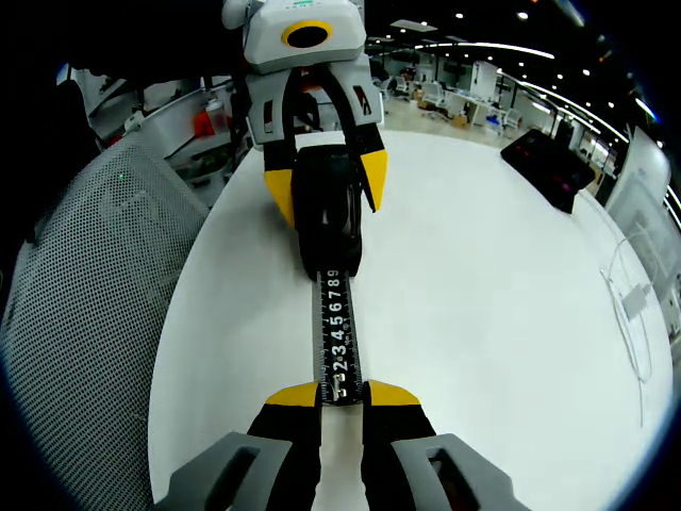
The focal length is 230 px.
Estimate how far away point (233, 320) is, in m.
0.152
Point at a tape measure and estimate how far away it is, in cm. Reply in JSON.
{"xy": [338, 353], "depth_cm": 12.6}
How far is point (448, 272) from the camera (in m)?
0.175
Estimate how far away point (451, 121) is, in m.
2.854
